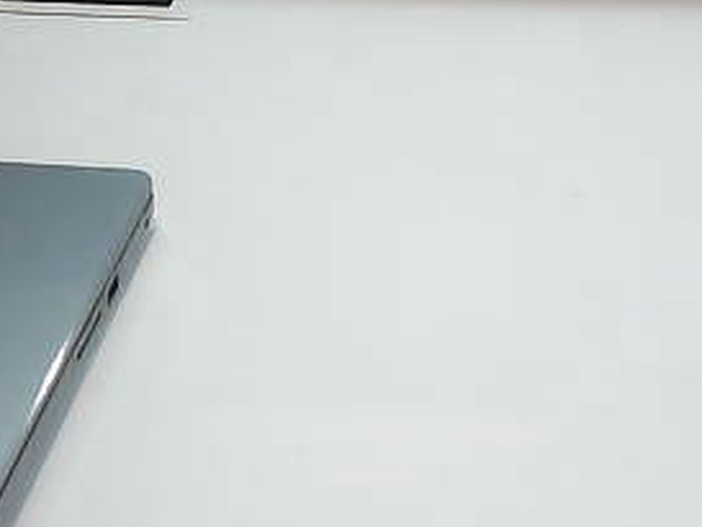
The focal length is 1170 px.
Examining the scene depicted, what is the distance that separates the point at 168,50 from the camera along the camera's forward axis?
0.601 meters

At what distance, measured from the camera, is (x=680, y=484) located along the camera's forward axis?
1.091ft

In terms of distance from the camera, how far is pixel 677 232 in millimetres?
451

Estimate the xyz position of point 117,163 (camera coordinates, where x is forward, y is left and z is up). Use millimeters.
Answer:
(495, 99, 42)

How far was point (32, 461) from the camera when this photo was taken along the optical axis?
329mm

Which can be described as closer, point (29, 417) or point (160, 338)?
point (29, 417)

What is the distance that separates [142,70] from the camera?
578 millimetres

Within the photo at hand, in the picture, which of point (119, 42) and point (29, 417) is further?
point (119, 42)

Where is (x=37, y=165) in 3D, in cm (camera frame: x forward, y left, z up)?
(44.9, 11.9, 3.7)

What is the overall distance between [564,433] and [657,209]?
0.147m

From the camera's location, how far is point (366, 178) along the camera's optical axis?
486 millimetres

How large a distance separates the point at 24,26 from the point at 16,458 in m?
0.366

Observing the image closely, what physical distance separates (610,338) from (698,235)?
8.3 centimetres

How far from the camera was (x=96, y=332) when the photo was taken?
1.263 feet

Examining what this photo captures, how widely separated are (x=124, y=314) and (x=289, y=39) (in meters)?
0.255

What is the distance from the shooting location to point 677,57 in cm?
59.9

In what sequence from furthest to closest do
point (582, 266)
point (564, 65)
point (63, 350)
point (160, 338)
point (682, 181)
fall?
point (564, 65), point (682, 181), point (582, 266), point (160, 338), point (63, 350)

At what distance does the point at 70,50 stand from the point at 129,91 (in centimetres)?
6.4

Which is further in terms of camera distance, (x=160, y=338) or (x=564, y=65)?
(x=564, y=65)

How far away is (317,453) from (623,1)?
0.422m

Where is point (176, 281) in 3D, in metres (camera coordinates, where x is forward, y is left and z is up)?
(0.419, 0.062, -0.006)

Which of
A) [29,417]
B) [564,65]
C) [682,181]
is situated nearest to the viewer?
[29,417]

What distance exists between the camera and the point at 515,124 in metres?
0.531
